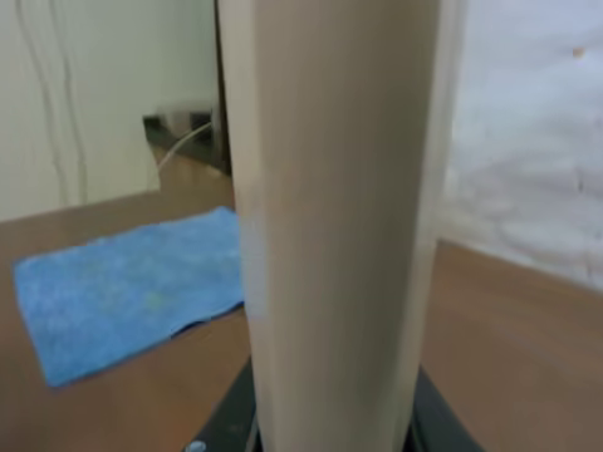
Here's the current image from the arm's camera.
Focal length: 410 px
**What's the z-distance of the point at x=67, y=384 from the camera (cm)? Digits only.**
35.7

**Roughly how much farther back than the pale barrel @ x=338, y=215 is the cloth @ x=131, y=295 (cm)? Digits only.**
42.6

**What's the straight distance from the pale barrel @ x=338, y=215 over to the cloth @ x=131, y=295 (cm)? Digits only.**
47.7

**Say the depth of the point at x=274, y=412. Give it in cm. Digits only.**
7.0

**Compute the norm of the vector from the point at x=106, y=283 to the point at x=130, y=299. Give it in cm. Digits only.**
6.1

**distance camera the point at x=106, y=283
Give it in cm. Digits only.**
51.4

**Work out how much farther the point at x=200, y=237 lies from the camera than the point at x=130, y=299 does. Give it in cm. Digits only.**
15.4

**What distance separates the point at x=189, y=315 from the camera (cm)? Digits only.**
43.7

